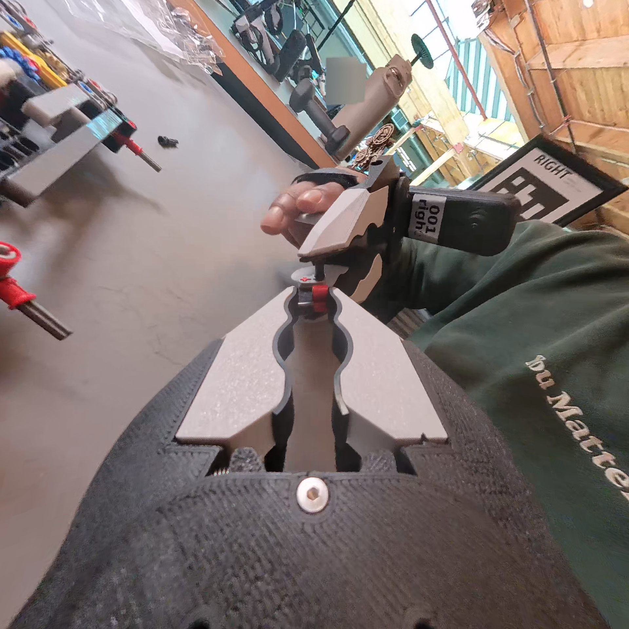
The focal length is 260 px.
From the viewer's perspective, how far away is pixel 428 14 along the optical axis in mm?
4202

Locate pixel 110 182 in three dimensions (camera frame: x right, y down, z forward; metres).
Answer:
(-0.142, -0.092, 0.184)

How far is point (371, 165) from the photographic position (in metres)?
0.178

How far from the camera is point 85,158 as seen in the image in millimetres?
179

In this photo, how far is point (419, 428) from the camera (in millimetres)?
66

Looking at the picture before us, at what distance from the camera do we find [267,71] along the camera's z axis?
26.01 inches

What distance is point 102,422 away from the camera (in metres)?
0.109

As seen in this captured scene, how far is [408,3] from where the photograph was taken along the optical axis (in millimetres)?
4115

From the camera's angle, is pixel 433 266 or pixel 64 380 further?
pixel 433 266

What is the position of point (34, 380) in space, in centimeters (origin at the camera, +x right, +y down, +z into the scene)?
(-10.8, 2.5, 10.2)

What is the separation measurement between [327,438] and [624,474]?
0.646ft

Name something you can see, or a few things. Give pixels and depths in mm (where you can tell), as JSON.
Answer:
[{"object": "grey table", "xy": [170, 272], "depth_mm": 178}, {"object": "grey round disc", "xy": [301, 276]}, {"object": "short black pin", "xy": [320, 272], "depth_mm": 144}]

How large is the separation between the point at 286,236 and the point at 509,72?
6.055 meters

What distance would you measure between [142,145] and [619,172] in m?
6.111

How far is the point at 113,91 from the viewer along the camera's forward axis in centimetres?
24.9

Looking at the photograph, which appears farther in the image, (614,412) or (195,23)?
(195,23)

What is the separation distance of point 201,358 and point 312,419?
0.134 meters

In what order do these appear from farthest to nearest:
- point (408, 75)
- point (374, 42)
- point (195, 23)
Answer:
point (374, 42) → point (408, 75) → point (195, 23)
